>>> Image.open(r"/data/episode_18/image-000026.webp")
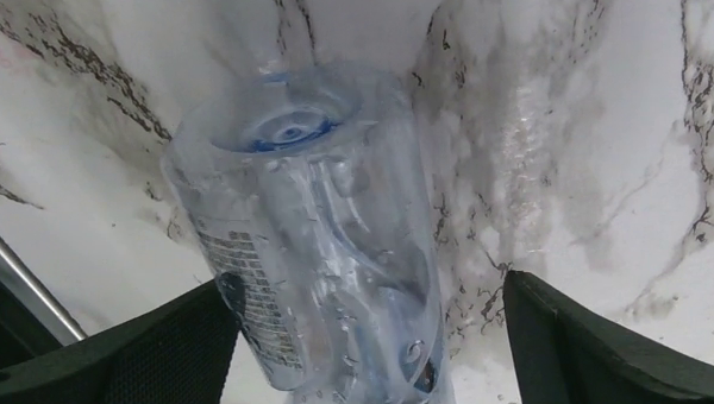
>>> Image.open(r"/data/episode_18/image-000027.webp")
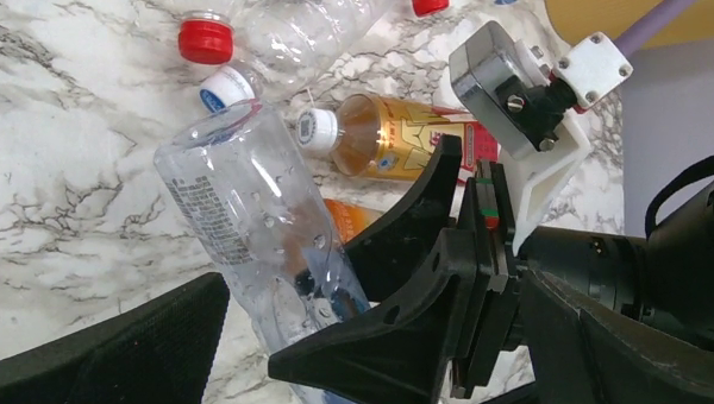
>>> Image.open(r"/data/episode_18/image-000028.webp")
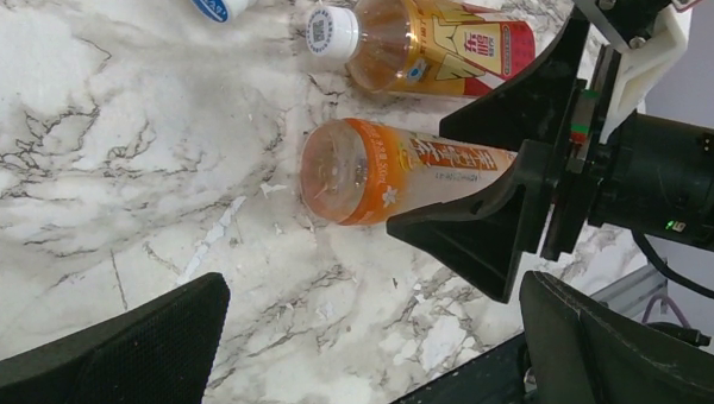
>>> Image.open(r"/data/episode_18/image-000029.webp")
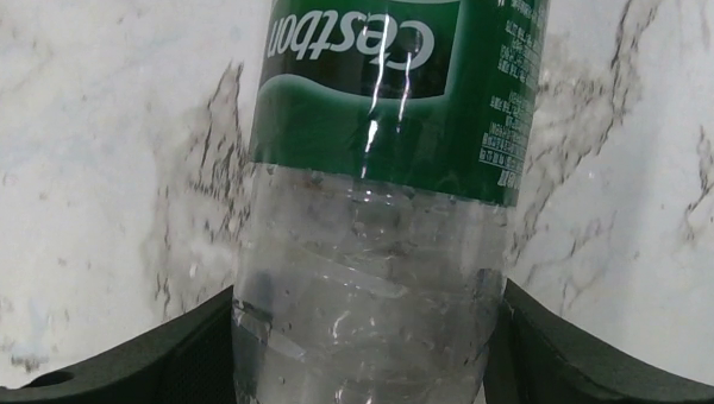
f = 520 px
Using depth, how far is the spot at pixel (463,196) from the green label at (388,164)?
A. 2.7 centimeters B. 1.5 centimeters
B
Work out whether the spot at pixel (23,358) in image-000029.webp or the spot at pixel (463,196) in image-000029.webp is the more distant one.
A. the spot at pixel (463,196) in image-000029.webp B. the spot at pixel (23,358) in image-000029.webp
B
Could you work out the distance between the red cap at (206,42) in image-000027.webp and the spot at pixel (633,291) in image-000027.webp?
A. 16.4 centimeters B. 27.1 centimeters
B
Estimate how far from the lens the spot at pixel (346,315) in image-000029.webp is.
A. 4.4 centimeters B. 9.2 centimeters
B
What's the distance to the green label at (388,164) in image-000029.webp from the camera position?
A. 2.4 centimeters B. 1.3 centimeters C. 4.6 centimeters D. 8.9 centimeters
D
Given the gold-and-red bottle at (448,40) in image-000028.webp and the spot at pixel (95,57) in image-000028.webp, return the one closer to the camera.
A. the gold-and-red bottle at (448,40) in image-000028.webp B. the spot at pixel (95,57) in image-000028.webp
B
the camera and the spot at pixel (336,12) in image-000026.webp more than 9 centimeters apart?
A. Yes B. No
A
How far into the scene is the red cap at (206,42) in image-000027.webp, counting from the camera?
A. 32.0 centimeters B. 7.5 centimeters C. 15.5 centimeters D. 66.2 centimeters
A
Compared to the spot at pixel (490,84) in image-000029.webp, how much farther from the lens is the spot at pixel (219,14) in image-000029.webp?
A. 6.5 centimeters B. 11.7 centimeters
A
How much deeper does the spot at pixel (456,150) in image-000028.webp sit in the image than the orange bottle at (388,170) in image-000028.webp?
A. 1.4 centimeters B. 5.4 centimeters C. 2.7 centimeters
B
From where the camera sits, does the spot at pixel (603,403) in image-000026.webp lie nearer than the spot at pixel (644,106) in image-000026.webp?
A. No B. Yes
B
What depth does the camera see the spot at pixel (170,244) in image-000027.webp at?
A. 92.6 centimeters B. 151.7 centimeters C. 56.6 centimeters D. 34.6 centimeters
D
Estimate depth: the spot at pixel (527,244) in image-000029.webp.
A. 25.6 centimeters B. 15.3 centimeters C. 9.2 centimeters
B
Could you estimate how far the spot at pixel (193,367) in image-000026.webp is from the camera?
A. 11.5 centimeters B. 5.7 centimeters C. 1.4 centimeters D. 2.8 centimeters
A
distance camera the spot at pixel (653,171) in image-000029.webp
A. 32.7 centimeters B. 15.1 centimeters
B
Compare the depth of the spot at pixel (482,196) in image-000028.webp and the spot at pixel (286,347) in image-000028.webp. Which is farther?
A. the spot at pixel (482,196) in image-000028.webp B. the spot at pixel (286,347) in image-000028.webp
B
